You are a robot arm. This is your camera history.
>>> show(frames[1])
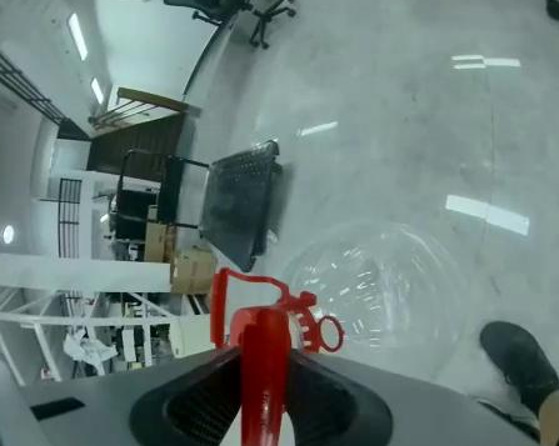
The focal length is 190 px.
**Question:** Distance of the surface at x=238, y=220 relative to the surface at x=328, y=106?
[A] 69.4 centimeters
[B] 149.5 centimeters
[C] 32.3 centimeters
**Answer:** [A]

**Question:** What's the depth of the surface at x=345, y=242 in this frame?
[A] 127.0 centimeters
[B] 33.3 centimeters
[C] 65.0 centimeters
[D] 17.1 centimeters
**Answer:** [C]

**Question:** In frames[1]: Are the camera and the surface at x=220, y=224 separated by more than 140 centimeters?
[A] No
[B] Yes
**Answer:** [A]

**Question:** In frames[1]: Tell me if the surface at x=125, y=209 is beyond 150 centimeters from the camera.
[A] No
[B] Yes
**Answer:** [B]

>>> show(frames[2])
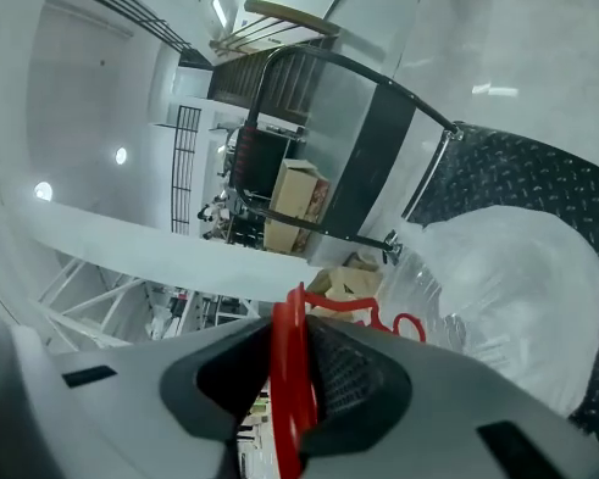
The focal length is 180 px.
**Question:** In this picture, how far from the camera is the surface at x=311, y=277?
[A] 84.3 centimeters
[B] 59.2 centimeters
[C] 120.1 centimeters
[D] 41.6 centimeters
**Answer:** [C]

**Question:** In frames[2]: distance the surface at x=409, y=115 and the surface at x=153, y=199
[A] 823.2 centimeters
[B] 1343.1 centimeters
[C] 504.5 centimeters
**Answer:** [A]

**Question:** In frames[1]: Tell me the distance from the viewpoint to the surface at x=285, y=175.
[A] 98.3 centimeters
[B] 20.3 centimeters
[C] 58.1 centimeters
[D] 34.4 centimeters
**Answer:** [A]

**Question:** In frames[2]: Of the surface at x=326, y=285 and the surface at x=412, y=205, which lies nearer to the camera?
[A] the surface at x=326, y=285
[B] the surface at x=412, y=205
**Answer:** [B]

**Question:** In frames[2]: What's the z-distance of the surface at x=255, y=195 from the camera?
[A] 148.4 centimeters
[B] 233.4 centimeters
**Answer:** [B]

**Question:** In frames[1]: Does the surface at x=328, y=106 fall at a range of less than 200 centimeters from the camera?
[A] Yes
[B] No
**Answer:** [A]

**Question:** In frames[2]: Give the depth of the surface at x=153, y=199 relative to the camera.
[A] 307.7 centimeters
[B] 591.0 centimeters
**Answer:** [B]

